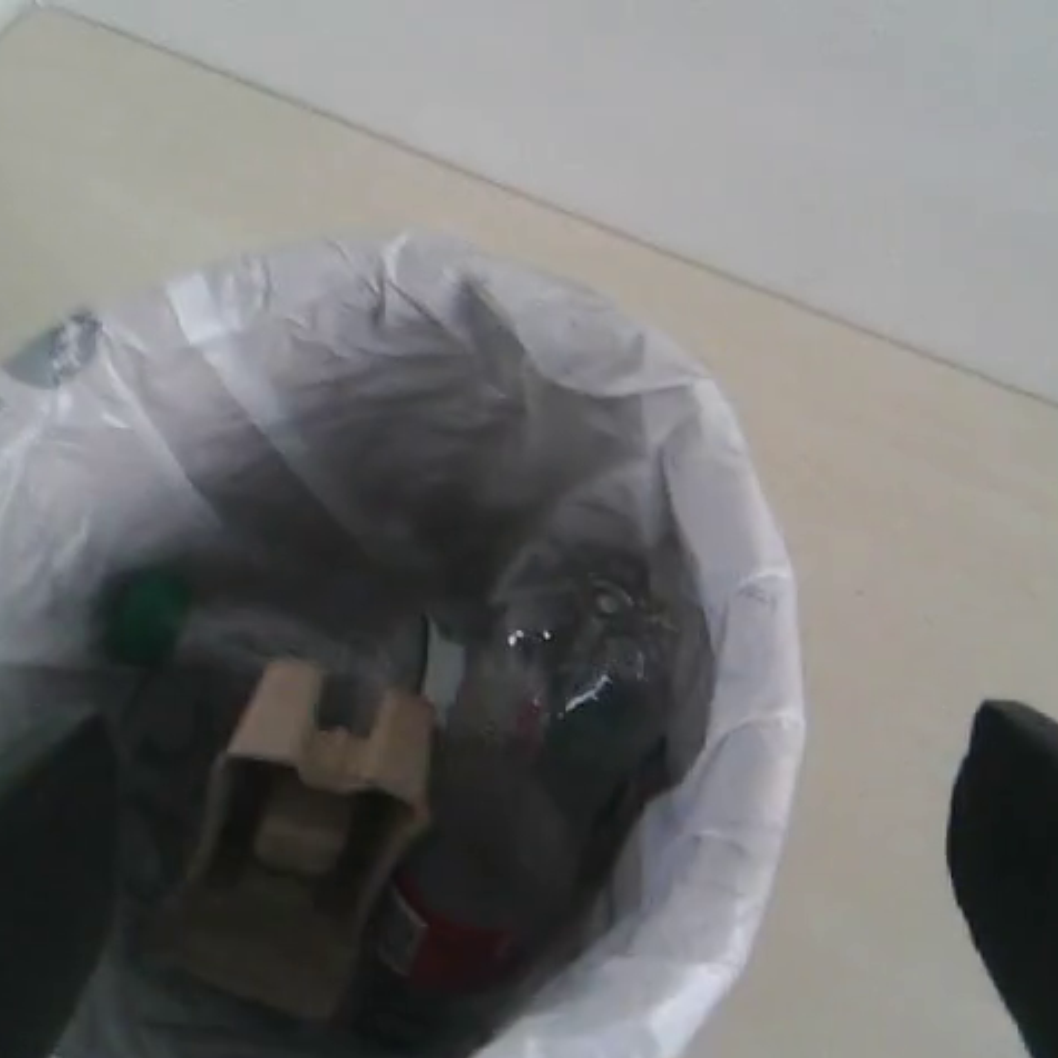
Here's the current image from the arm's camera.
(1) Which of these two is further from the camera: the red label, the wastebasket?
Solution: the red label
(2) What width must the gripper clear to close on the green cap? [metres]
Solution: 0.029 meters
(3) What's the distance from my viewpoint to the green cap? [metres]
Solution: 0.380 meters
